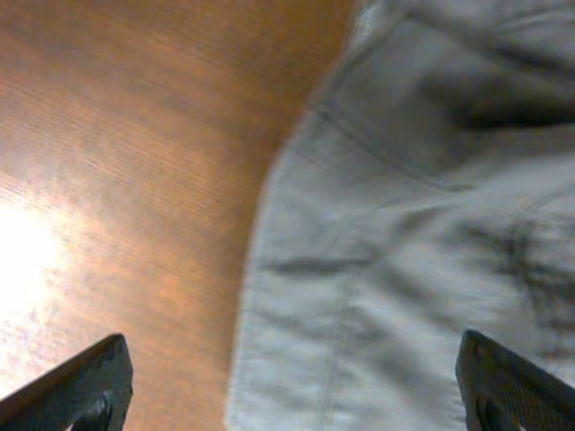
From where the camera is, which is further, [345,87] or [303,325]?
[303,325]

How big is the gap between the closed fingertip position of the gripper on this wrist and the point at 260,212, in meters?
0.078

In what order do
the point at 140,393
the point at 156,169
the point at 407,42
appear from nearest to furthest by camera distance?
the point at 407,42 < the point at 156,169 < the point at 140,393

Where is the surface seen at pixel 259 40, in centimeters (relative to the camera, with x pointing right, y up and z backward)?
(-1.0, 6.5, -14.5)

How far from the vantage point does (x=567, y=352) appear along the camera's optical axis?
170mm

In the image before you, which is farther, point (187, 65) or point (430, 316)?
point (430, 316)

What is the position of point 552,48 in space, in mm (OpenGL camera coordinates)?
(96, 61, -138)

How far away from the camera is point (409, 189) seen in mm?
156

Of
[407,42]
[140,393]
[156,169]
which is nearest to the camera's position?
[407,42]

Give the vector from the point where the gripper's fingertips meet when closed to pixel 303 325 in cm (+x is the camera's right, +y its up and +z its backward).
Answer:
(0.6, -1.6, -8.1)

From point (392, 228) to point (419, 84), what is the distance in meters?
0.057

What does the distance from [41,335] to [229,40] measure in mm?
162

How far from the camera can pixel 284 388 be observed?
0.186 m

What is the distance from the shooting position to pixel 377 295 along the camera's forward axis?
16.9 cm

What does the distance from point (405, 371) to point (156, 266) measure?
12.3 centimetres

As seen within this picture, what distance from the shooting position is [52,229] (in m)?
0.172

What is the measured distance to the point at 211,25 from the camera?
145mm

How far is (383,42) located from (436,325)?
0.120 metres

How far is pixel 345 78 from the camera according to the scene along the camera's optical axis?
146mm

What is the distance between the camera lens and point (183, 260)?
0.171m

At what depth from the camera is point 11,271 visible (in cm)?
17.9

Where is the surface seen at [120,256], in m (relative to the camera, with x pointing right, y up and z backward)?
(-0.074, -0.018, -0.173)

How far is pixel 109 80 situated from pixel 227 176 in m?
0.058

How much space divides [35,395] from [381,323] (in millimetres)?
138

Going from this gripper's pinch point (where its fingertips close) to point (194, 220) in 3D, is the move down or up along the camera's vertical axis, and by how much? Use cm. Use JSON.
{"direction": "up", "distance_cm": 3.2}

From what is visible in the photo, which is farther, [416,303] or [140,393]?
[140,393]

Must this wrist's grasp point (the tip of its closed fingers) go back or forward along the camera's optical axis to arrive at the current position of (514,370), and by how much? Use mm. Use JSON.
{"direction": "back", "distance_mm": 24}
